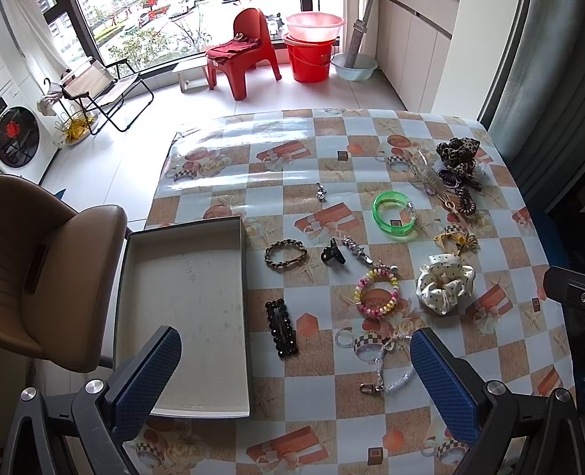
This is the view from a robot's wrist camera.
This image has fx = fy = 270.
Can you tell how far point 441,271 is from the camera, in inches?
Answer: 13.9 in
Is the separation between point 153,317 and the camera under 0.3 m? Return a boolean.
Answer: False
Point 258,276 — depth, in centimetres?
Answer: 40.8 cm
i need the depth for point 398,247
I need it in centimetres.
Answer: 41.5 cm
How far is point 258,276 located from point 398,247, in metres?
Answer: 0.224 m
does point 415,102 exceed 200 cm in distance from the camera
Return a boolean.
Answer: False
